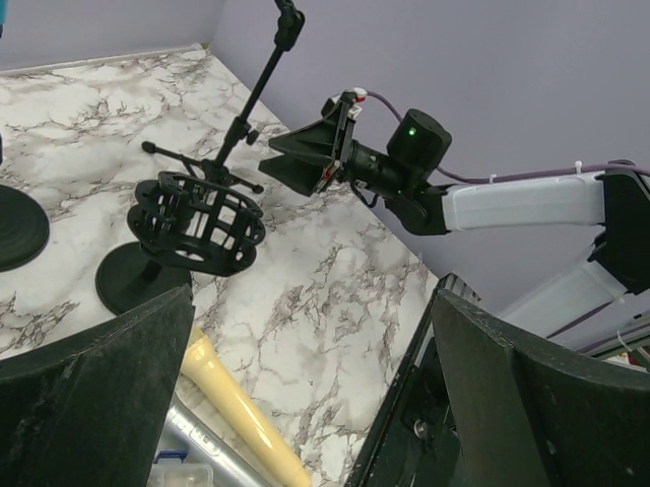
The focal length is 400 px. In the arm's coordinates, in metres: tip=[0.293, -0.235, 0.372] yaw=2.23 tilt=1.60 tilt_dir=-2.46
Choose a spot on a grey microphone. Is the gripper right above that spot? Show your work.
Grey microphone: pixel (206, 448)
Where the gripper would land: (124, 479)
Offset right in the image ~ 0.064 m
Offset up in the image ~ 0.029 m
Image right, in the arm's axes = (cos(yaw), sin(yaw)) = (cos(2.23), sin(2.23)) = (-0.612, 0.790)
Image up, in the arm's axes = (-sin(yaw), cos(yaw)) = (-0.790, -0.612)
Move = offset right * image right + offset up * image up = 0.064 * (-0.612, 0.790) + 0.029 * (-0.790, -0.612) = (-0.062, 0.033) m
New position = tip + move = (0.293, -0.235) + (-0.062, 0.033) = (0.231, -0.202) m
Distance to move = sqrt((-0.062)**2 + 0.033**2) = 0.070 m
Lined up (within 0.02 m)? 0.070 >= 0.02, so no
